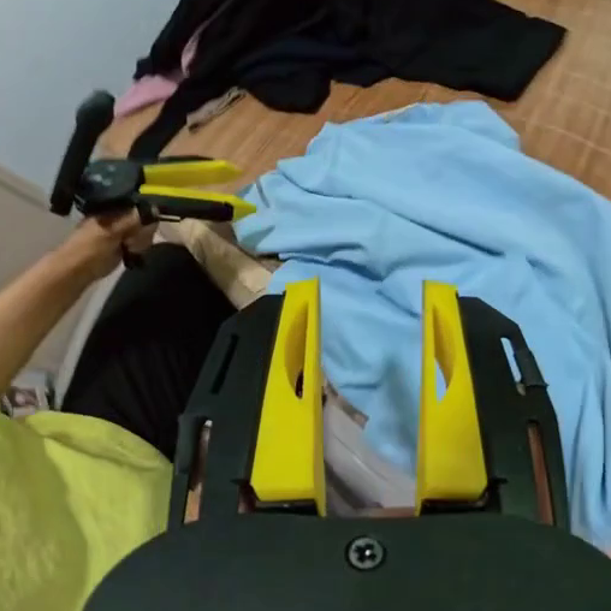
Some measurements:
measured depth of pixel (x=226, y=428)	7.5 cm.
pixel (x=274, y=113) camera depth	49.1 cm.
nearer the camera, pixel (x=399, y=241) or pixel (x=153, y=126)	Pixel (x=399, y=241).
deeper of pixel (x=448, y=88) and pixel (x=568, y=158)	Pixel (x=448, y=88).
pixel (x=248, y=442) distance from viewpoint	7.2 cm.
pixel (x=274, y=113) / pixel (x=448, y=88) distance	27.4 cm.
